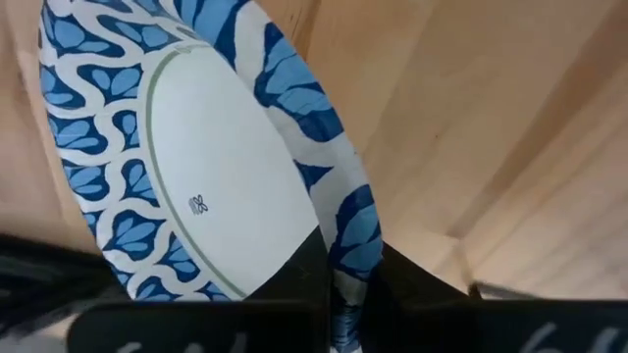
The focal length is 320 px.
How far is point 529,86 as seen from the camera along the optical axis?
15.0 centimetres

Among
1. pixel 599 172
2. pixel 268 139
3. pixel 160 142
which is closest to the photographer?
pixel 268 139

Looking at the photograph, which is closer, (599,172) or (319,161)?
(319,161)

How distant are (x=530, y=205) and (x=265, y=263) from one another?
166mm

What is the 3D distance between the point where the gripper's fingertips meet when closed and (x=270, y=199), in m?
0.043

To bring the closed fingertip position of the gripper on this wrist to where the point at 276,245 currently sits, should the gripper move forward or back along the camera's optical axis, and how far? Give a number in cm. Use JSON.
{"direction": "forward", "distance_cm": 3.4}

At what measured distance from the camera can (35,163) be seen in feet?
0.668

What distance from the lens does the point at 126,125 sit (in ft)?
0.463

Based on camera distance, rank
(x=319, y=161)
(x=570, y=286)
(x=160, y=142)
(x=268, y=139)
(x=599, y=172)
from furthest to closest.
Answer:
1. (x=570, y=286)
2. (x=599, y=172)
3. (x=160, y=142)
4. (x=268, y=139)
5. (x=319, y=161)

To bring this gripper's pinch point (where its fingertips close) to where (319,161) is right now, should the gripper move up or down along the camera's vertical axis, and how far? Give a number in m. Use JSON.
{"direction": "up", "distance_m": 0.022}

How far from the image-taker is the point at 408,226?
21.4 centimetres

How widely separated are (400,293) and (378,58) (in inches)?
4.60

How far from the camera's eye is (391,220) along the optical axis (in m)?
0.211

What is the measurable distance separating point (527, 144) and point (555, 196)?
48 millimetres

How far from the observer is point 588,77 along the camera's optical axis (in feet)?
0.479

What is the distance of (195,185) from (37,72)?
0.344 ft

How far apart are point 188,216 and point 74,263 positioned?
0.166 metres

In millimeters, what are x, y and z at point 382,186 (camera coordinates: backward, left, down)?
(-195, -43, 5)

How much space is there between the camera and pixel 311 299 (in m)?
0.058

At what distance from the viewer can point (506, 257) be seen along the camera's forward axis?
228 mm

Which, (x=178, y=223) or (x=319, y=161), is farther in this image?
(x=178, y=223)

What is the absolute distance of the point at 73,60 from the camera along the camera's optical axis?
0.116 metres

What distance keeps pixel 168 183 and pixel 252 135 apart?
0.057 metres

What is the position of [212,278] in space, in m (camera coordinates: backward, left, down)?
(-0.159, 0.050, 0.050)

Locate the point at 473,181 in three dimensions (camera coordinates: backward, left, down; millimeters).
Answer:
(-187, -96, 2)

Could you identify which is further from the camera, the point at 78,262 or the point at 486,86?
the point at 78,262

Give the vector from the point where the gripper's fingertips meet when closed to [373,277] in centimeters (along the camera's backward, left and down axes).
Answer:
(3.5, -0.4, 0.5)
